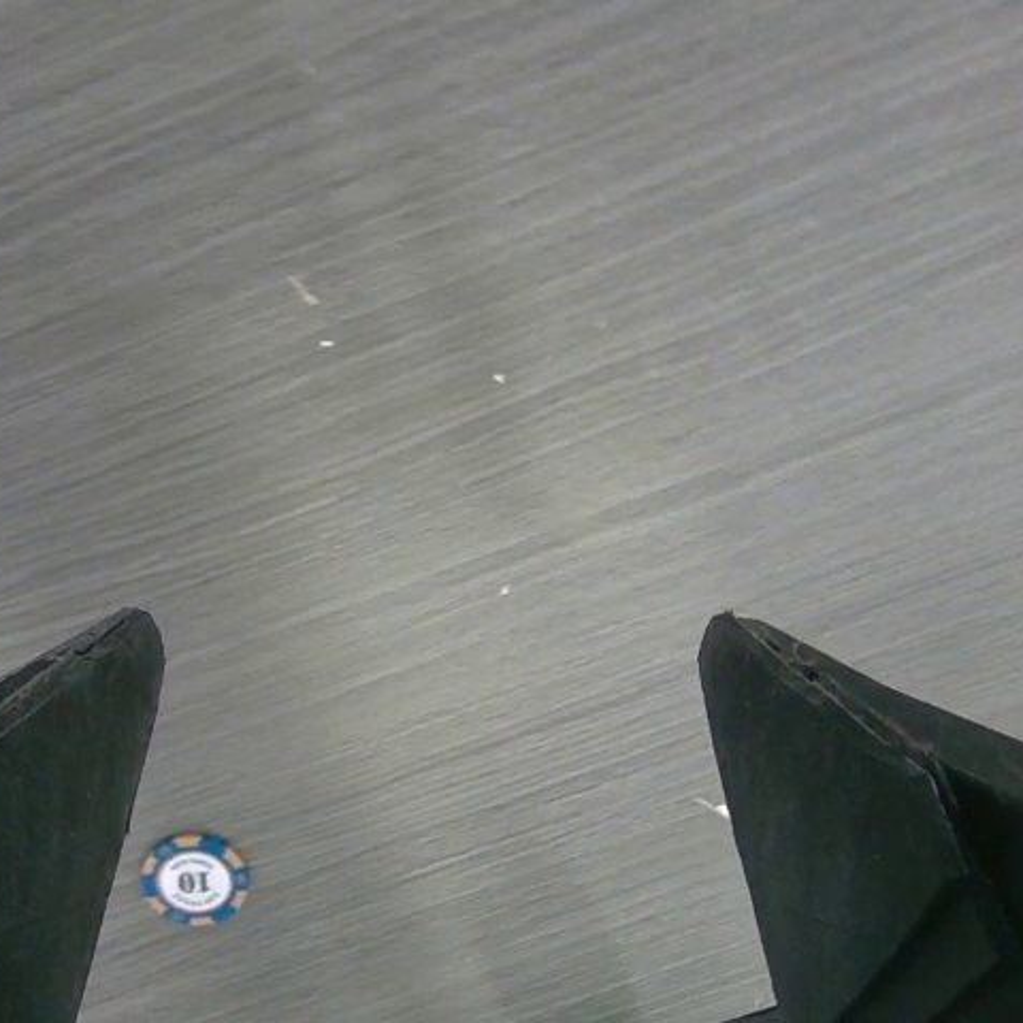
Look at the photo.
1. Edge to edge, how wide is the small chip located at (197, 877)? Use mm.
Around 42 mm.
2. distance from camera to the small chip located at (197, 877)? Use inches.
Around 13.7 in.
